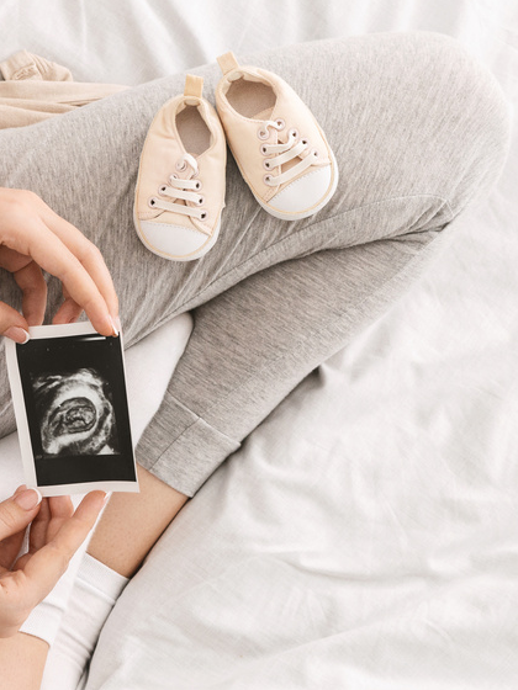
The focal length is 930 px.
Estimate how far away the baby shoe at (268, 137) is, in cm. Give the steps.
Opposite edges: (229, 52), (310, 216)
True span across the view ~ 17.0 cm
Span in pixels = sqrt((310 - 229)**2 + (216 - 52)**2) = 183 px
Depth = focal length * true span / span in pixels = 930 * 17.0 / 183 = 86.4 cm
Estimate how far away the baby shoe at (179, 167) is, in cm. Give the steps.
Opposite edges: (198, 76), (172, 260)
True span across the view ~ 16.9 cm
Span in pixels = sqrt((198 - 172)**2 + (260 - 76)**2) = 186 px
Depth = focal length * true span / span in pixels = 930 * 16.9 / 186 = 84.5 cm
